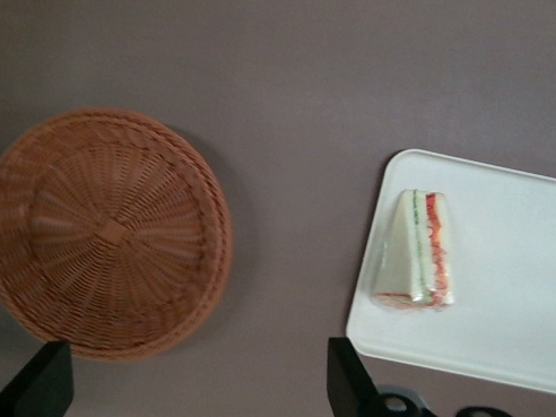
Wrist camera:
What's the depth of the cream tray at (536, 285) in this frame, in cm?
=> About 56.3cm.
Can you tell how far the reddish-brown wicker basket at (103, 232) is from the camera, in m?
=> It's about 0.531m away.
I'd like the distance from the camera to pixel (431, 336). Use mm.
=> 571mm from the camera.
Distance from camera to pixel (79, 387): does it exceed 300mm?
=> Yes.
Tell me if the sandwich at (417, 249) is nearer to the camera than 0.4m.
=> No.
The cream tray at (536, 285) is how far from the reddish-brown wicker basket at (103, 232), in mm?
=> Close to 543mm.
